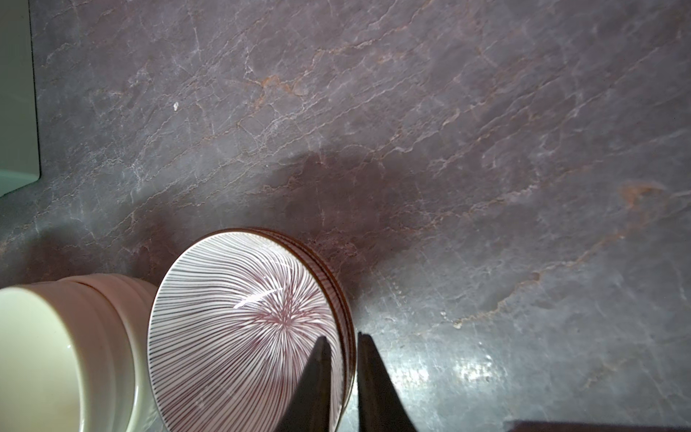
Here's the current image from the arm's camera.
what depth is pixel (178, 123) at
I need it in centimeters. 22.0 cm
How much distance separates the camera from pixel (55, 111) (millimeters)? 258 mm
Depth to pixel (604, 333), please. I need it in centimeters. 14.6 cm
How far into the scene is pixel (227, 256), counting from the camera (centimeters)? 14.1 cm
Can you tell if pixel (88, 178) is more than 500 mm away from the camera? no
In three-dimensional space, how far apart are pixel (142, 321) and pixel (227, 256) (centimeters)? 7.3 cm
